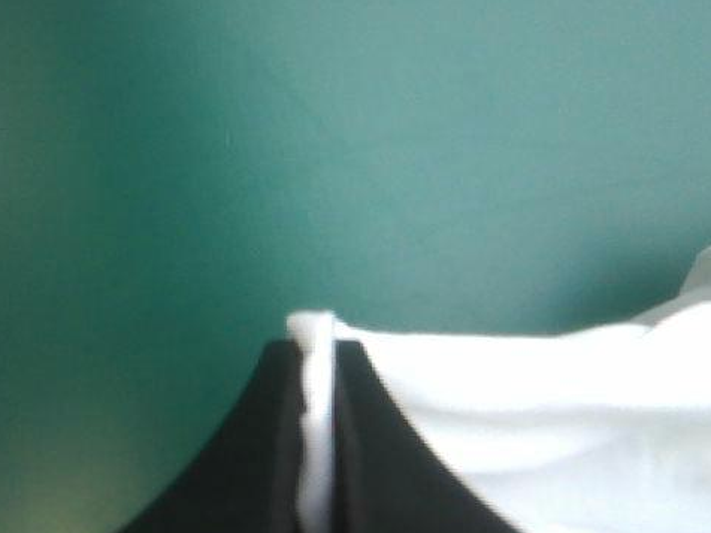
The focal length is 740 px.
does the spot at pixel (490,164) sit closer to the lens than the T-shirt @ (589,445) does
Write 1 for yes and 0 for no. 0
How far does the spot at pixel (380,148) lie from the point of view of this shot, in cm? Roughly 33.9cm
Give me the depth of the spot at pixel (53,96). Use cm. Roughly 34.3cm
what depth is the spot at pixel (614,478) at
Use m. Roughly 0.248m
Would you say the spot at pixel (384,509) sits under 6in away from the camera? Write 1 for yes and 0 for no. 1
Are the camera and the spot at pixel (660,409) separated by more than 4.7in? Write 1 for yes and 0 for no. 1
